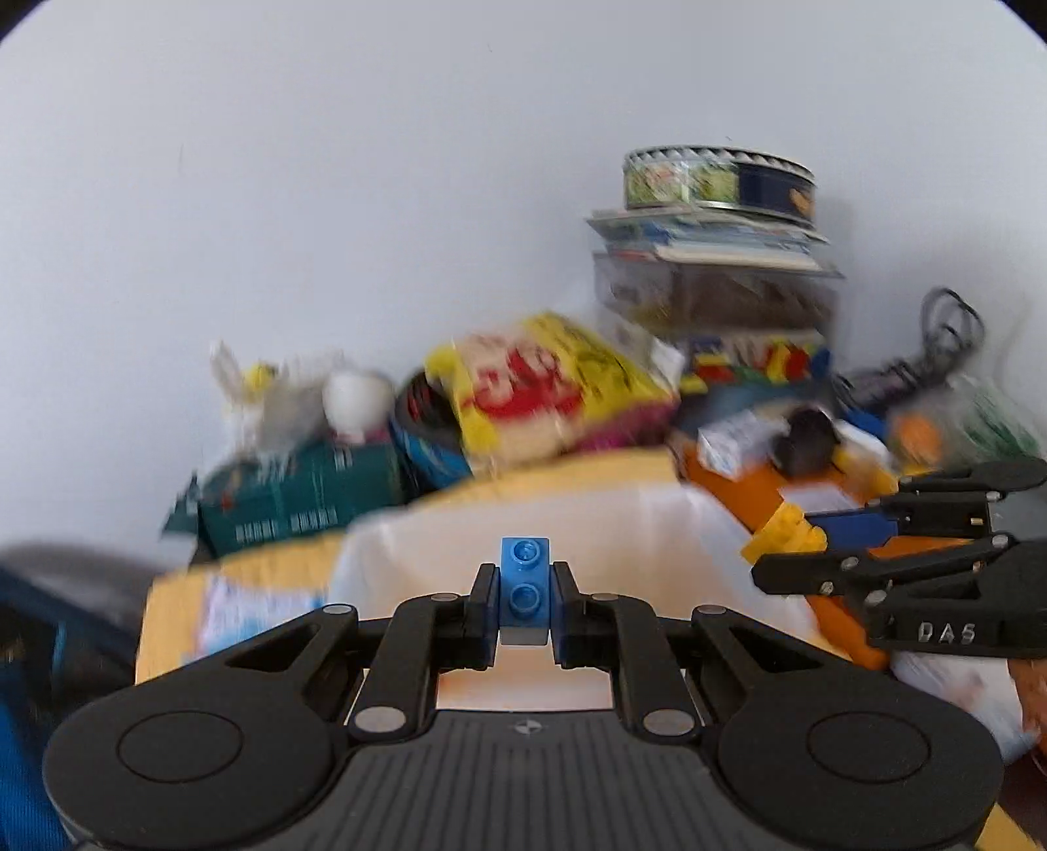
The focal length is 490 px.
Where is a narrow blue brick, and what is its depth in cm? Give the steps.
Pixel: (523, 582)
Edge pixels: (524, 537), (524, 645)
Apparent span = 645 - 537 = 108 px
Real span ≈ 3.0 cm
Depth = focal length · real span / apparent span = 490 · 3.0 / 108 = 13.6 cm
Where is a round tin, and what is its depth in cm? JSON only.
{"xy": [720, 179], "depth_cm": 42.8}
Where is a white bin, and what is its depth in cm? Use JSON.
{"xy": [589, 524], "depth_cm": 36.4}
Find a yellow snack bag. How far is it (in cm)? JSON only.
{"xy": [542, 387], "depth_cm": 52.2}
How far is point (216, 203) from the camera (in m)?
0.496
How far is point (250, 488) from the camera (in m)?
0.514
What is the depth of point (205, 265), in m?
0.528
